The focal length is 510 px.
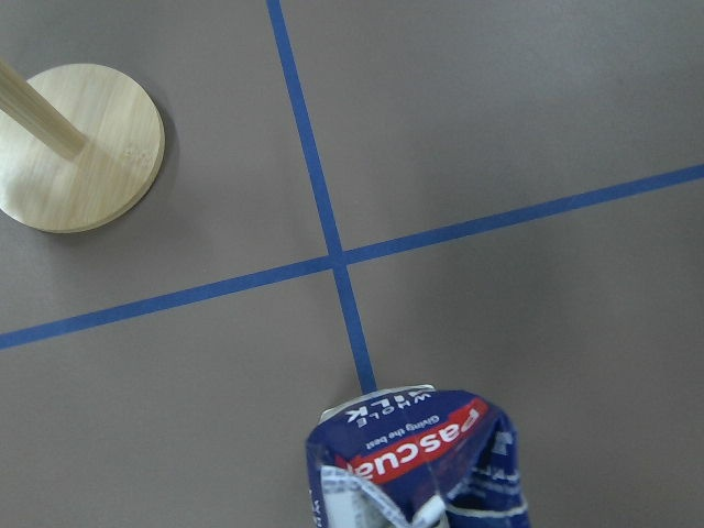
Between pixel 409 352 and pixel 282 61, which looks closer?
pixel 409 352

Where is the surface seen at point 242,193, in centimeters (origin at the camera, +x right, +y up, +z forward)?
(-7.8, 5.2, 36.1)

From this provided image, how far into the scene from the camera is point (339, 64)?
38.4 centimetres

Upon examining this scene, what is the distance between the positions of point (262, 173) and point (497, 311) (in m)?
0.189

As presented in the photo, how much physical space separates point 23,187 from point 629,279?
16.48 inches

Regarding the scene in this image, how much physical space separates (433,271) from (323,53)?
0.607 ft

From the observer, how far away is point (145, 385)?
0.333m

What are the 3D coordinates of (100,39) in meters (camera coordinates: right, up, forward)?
(-0.193, 0.175, 0.390)

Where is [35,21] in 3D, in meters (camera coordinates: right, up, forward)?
(-0.246, 0.191, 0.394)

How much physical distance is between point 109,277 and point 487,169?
10.75 inches

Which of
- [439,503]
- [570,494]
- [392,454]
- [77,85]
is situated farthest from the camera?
[77,85]

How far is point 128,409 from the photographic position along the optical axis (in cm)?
32.9

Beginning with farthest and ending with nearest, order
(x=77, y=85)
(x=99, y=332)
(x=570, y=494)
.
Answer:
(x=77, y=85) > (x=99, y=332) > (x=570, y=494)

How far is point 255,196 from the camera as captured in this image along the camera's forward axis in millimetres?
361

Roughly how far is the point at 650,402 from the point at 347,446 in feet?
0.802

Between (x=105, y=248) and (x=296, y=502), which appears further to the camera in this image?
(x=105, y=248)

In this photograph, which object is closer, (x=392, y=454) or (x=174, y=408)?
(x=392, y=454)

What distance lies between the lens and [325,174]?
14.34 inches

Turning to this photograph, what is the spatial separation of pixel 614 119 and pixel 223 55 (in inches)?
11.52

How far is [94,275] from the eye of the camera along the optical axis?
1.145 ft

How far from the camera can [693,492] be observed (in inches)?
12.43

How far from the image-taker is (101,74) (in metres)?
0.370

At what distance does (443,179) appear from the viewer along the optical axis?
0.363 metres
